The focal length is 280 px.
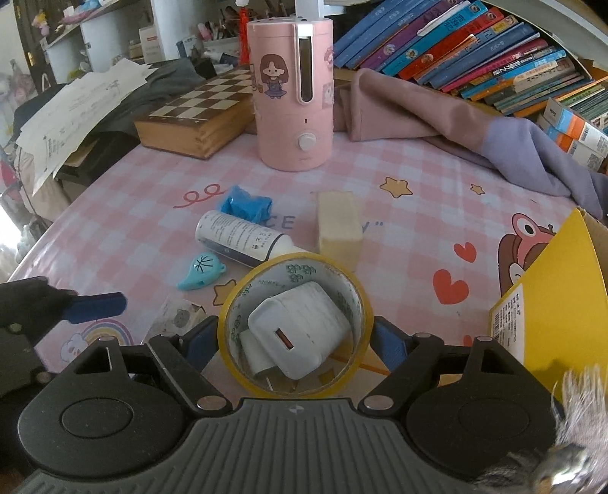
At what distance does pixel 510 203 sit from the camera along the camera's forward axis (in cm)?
26.8

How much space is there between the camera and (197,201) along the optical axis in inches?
11.12

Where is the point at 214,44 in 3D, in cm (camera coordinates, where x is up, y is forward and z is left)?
(51.4, 54.0, 19.8)

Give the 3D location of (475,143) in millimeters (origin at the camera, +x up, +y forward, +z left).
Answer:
(142, 292, -233)

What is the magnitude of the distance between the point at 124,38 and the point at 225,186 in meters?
0.97

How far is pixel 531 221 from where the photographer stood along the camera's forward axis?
250 millimetres

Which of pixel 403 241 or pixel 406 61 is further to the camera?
pixel 406 61

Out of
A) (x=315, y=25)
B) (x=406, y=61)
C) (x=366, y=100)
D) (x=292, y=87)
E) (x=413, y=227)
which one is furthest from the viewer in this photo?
(x=406, y=61)

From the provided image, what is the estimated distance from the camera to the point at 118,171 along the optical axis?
0.34 m

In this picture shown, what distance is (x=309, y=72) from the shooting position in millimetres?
214

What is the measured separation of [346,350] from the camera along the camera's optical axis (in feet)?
0.58

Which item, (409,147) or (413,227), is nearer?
(413,227)

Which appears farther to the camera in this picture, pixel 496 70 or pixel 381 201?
pixel 496 70

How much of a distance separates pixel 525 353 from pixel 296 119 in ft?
0.88

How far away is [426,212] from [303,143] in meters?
0.14

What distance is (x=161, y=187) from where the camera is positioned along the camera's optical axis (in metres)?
0.30

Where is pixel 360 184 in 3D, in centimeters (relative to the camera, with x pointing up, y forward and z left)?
(7.3, 28.8, -6.9)

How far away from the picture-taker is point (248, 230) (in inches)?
8.22

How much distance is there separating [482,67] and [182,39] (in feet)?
2.28

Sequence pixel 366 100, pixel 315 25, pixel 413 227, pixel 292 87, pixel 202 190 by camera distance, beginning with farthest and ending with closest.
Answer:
1. pixel 366 100
2. pixel 202 190
3. pixel 413 227
4. pixel 292 87
5. pixel 315 25

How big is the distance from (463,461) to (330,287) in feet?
0.40

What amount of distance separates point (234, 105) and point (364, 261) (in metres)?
0.26

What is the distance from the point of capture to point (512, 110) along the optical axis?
0.34 meters
